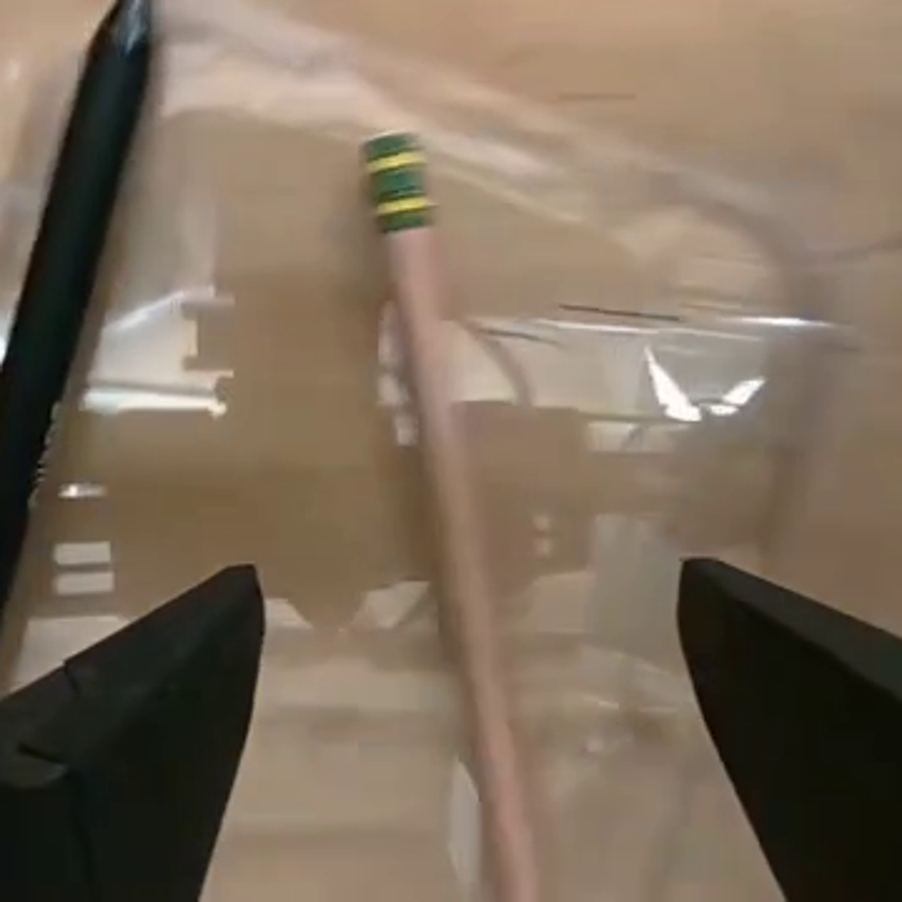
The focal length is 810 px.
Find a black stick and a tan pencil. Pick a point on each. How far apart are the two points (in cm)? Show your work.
Black stick: pixel (36, 402), depth ~ 13.4 cm
Tan pencil: pixel (462, 554), depth ~ 15.0 cm
Gap across the image ~ 7.6 cm
Depth gap = 15.0 - 13.4 = 1.6 cm
Straight-line distance = sqrt(gap across the image**2 + depth gap**2) = sqrt(7.6**2 + 1.6**2) = 7.8 cm
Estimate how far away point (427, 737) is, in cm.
15.6
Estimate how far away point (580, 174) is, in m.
0.15
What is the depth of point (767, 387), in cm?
15.7
